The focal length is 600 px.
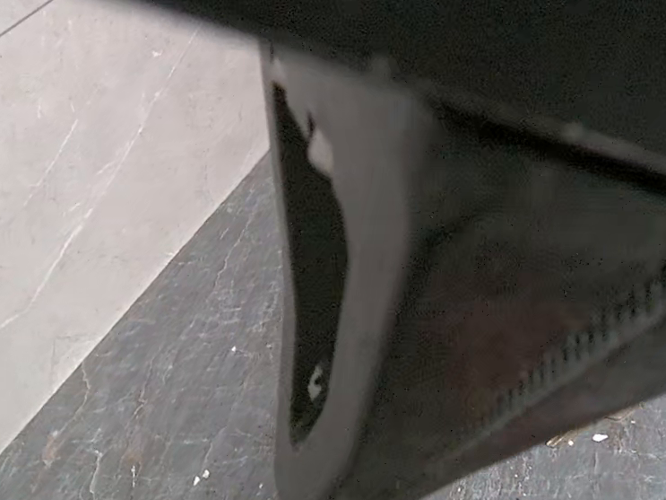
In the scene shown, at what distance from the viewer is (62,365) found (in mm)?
560

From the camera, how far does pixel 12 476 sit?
18.55 inches

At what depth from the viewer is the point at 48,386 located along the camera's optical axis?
55.2 cm

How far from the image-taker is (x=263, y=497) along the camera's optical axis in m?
0.360

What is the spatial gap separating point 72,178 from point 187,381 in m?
0.222

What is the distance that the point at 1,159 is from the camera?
524mm

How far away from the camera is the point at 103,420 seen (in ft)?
1.562

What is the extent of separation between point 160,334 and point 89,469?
128 mm

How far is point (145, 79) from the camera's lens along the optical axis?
630 millimetres

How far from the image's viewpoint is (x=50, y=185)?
55.5 cm

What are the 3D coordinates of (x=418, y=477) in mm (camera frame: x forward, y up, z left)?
(70, -26, -10)

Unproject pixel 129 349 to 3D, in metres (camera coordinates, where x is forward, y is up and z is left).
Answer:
(0.536, -0.084, 0.180)

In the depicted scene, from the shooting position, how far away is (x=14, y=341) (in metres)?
0.530

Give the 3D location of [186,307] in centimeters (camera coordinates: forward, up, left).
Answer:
(54.7, -5.1, 13.1)
